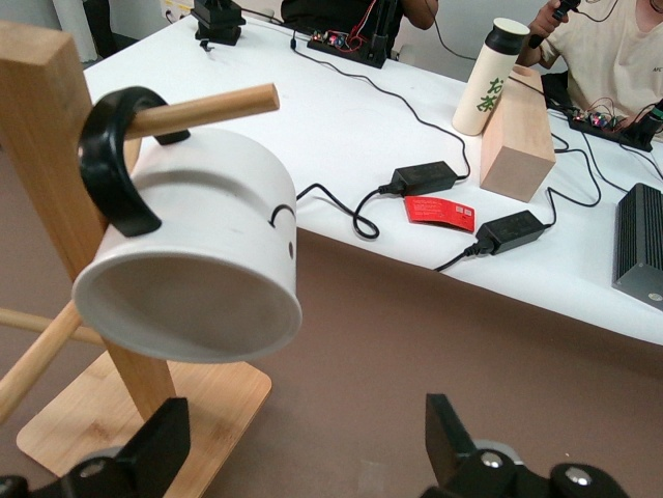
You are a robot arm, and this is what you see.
Teleop question: on the wrist feed, do I drive up or down to aim at the cup at (198, 250)? Reply in plain English. The gripper should go up.
Relative to the gripper, how far over to the left or right is the cup at (198, 250)? Reply in plain English. Looks like 4.0 centimetres to the left.
camera to the cup at (198, 250) distance pls
Reply in plain English. Approximately 14.7 centimetres.
